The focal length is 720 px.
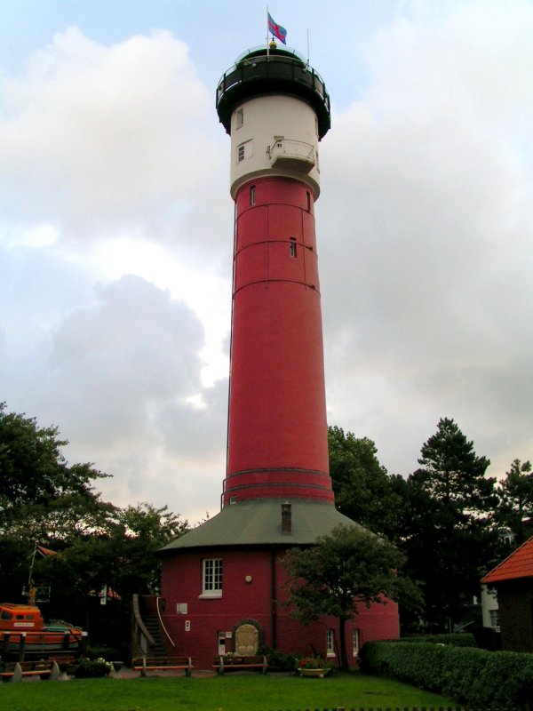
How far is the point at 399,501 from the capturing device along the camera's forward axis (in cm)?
4278

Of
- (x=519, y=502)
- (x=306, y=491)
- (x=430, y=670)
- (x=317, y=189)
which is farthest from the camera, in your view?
(x=519, y=502)

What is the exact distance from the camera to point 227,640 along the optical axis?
88.7 ft

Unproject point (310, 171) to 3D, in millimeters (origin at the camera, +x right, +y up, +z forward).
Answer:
(2139, 8925, 35188)

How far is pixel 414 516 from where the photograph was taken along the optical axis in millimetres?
43312

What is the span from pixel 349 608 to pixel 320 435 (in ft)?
31.4

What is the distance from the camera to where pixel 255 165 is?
1358 inches

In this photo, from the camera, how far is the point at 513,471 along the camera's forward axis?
4872 cm

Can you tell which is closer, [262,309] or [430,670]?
[430,670]

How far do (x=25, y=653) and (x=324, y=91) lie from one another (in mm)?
29123

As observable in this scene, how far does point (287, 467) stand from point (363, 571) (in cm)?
791

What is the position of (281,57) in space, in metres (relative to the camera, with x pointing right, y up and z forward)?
(0.73, 14.77, 35.84)

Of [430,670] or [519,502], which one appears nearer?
[430,670]

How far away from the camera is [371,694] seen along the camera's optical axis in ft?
59.9

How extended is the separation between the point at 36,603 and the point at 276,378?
52.4 ft

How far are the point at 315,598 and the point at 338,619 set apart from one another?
10.7 feet

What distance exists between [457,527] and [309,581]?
22064 millimetres

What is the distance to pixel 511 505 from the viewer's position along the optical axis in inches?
1847

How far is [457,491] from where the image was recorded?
148ft

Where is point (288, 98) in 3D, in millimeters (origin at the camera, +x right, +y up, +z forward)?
(1071, 12657, 35594)

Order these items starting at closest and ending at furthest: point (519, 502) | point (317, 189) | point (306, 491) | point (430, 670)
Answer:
point (430, 670) < point (306, 491) < point (317, 189) < point (519, 502)

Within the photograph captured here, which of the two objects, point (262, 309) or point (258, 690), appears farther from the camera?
point (262, 309)

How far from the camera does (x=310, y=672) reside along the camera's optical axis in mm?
22359
